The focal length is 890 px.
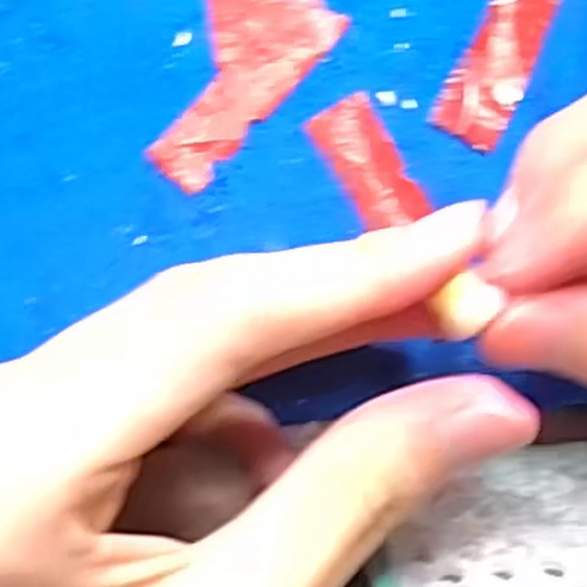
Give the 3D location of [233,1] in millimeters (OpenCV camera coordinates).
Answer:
(-15, -74, 220)

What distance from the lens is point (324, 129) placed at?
8.44 inches

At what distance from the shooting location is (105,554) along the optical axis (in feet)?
0.451

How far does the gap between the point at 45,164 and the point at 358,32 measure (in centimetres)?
8.4

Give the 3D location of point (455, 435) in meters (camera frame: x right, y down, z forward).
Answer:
(0.026, 0.022, 0.145)

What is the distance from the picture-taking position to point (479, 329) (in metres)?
0.150

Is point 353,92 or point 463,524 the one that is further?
point 353,92

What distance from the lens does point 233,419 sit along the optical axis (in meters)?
0.192

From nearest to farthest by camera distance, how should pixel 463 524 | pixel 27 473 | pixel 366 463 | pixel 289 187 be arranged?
pixel 27 473 → pixel 366 463 → pixel 463 524 → pixel 289 187

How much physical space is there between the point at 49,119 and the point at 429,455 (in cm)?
12.6

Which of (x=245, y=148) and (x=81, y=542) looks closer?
(x=81, y=542)

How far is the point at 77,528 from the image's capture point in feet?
0.434

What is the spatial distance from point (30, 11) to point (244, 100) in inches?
2.38

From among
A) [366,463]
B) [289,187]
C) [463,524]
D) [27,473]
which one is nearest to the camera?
[27,473]

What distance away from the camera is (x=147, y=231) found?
0.209 m

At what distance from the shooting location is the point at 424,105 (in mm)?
216

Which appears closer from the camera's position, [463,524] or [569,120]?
[569,120]

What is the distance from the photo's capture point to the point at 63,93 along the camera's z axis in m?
0.216

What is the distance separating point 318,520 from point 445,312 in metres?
0.040

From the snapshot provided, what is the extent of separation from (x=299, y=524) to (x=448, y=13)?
0.441ft

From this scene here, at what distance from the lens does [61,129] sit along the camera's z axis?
0.701ft

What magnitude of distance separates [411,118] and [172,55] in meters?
0.061

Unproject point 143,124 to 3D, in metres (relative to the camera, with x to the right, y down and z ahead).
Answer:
(-0.037, -0.041, 0.214)
